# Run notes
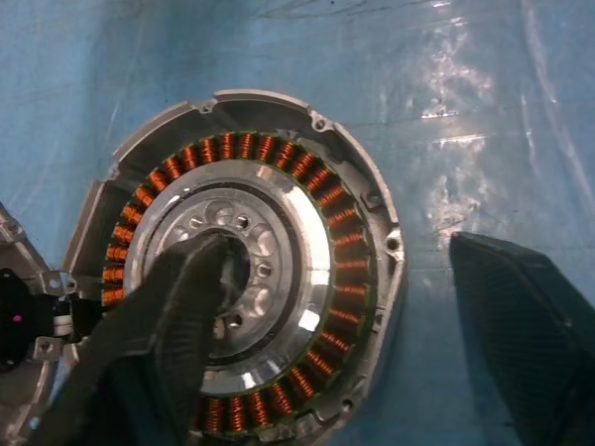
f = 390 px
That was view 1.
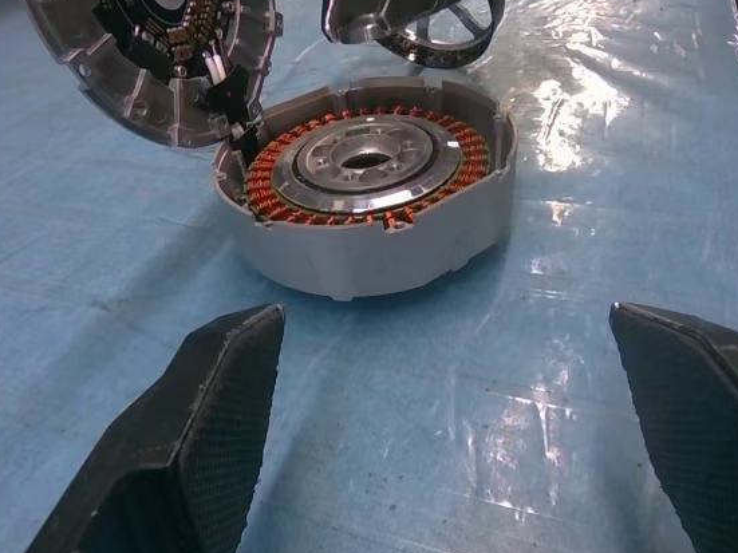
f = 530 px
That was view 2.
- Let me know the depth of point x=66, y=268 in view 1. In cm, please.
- 11.7cm
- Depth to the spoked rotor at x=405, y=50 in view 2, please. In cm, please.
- 28.0cm
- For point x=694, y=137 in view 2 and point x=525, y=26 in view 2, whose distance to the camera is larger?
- Point x=525, y=26 in view 2
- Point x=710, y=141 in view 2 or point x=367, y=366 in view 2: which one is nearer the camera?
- Point x=367, y=366 in view 2
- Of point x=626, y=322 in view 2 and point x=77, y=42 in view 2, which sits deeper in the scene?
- Point x=77, y=42 in view 2
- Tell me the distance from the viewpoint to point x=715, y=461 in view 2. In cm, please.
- 6.9cm
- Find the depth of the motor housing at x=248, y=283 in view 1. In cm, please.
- 10.1cm
